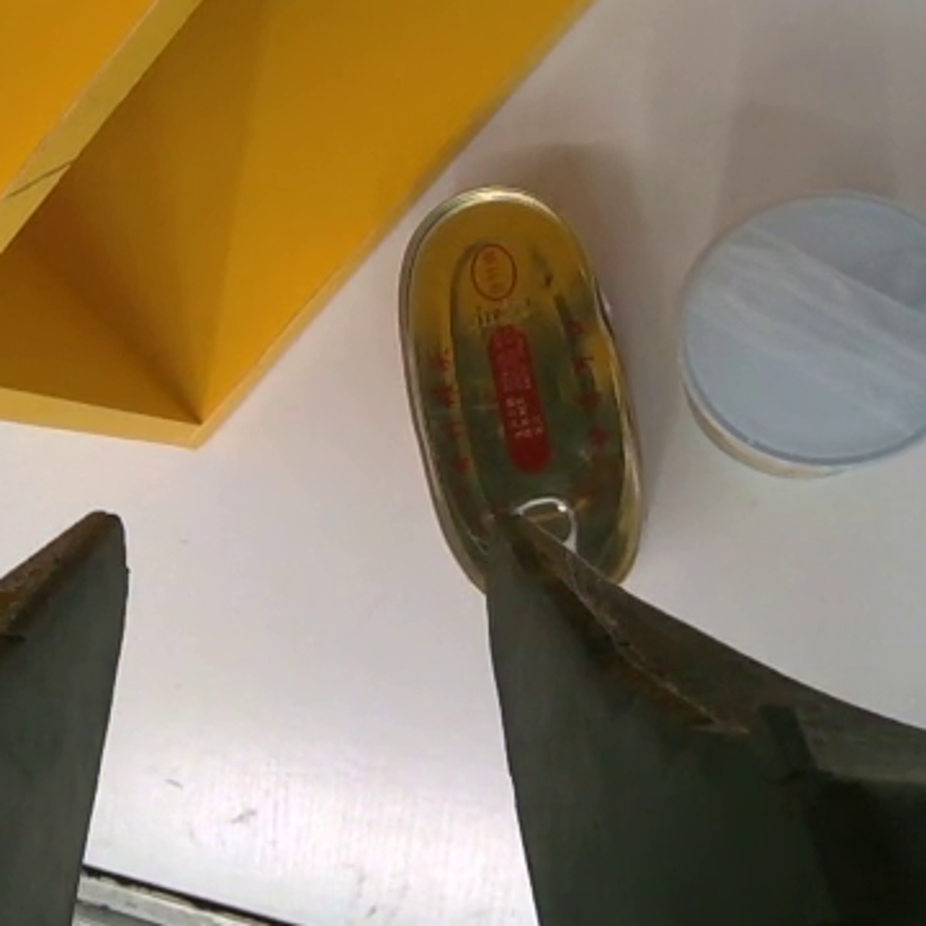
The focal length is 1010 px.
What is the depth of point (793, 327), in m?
0.268
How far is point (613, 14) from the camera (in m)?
0.380
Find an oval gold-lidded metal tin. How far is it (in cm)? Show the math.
Position in the image: (520, 405)
Edge pixels: (412, 411), (621, 369)
Apparent size = sqrt((621 - 412)^2 + (411 - 369)^2) = 213 px
Physical size: about 7.1 cm
Depth = focal length * physical size / apparent size = 1010 * 7.1 / 213 = 33.7 cm
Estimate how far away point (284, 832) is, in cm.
39.6
